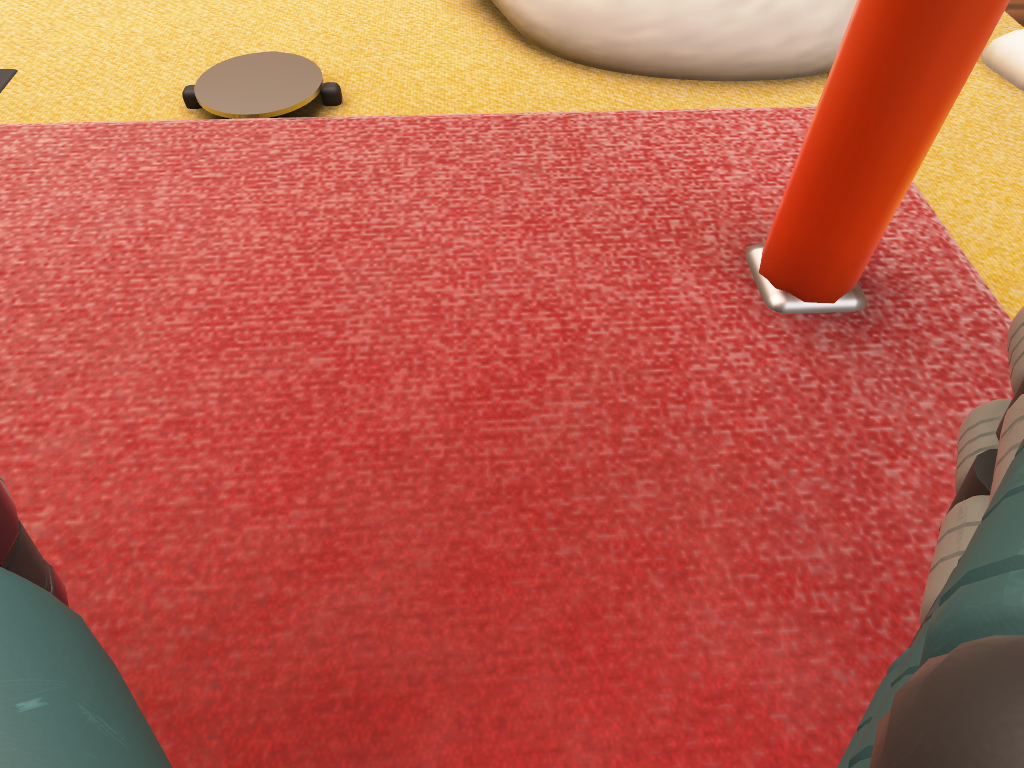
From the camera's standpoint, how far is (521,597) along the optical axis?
265 millimetres

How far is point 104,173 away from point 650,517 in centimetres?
39.8

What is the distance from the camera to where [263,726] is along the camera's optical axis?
235mm

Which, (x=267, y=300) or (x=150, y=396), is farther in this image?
(x=267, y=300)

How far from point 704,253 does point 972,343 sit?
0.468 ft

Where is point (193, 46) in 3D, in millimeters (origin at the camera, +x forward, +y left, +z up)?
(625, 290, 307)

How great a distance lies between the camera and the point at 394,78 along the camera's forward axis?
592mm

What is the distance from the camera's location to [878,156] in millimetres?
295

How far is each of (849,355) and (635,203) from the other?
15.5cm

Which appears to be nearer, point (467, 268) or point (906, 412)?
point (906, 412)

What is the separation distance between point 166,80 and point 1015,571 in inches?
26.86

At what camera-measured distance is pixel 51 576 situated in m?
0.135

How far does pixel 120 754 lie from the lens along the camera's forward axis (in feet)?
0.288

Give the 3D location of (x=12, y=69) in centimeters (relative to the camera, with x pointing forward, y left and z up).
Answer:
(59.2, 43.1, 27.1)

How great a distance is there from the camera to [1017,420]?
15.0cm

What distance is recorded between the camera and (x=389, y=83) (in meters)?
0.587

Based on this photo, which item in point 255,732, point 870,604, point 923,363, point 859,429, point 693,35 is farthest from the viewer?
point 693,35

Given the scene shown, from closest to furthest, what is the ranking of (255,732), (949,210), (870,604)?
(255,732)
(870,604)
(949,210)

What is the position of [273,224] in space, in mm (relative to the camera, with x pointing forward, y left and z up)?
(405, 141, 94)

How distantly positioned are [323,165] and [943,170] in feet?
1.479

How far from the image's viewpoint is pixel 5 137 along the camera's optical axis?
0.460 m

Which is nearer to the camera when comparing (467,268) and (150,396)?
(150,396)

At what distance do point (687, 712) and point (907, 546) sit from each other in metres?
0.118
